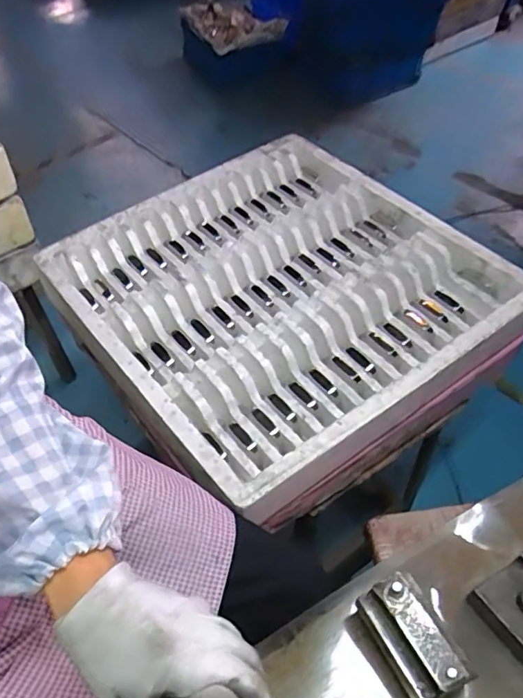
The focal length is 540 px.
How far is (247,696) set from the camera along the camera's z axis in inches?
11.00

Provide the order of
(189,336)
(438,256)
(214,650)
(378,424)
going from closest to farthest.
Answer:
(214,650) < (378,424) < (189,336) < (438,256)

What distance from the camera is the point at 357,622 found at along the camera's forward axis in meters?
0.369

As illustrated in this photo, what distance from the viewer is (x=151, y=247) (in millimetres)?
900

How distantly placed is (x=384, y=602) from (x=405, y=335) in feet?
1.666

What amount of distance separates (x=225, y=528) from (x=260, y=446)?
0.462 ft

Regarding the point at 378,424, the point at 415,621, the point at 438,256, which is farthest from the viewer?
the point at 438,256

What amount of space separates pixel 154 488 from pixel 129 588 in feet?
0.797

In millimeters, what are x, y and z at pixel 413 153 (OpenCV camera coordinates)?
(621, -800, 2444)

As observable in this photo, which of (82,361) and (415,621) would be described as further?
(82,361)

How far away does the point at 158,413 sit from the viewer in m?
0.657

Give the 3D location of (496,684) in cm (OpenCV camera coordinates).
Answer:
(15.4, 22.2, 35.0)

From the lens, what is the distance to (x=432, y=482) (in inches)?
54.85

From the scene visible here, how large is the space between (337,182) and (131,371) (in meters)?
0.545

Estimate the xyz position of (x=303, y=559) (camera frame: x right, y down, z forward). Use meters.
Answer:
(0.043, 0.223, 0.555)

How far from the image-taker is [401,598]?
1.087ft

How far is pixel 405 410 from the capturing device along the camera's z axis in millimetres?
725

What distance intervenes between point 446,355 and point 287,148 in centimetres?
54.1

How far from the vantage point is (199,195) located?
969 millimetres

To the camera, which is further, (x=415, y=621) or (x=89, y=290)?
(x=89, y=290)

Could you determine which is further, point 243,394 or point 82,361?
point 82,361

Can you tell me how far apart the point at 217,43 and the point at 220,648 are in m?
2.797

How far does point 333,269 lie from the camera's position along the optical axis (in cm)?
87.5
